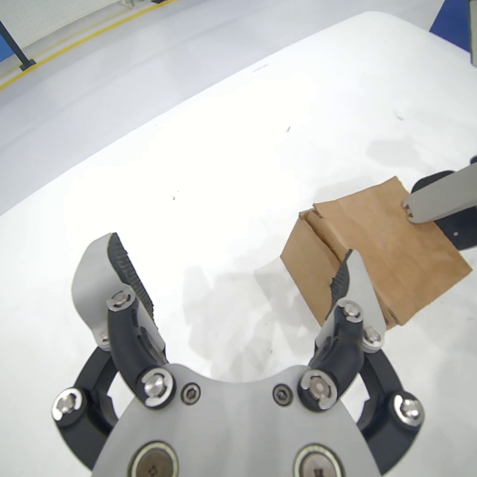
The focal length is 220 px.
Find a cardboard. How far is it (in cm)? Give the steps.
Pixel: (413, 264)
Edge pixels: (323, 202), (411, 316)
Size in the image = √((411 - 323)² + (316 - 202)²) = 144 px
Actual size ≈ 8.4 cm
Distance from the camera = focal length × actual size / size in the image = 220 × 8.4 / 144 = 12.8 cm
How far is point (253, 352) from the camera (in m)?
0.187
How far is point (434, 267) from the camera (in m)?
0.129
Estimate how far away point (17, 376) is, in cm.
18.4
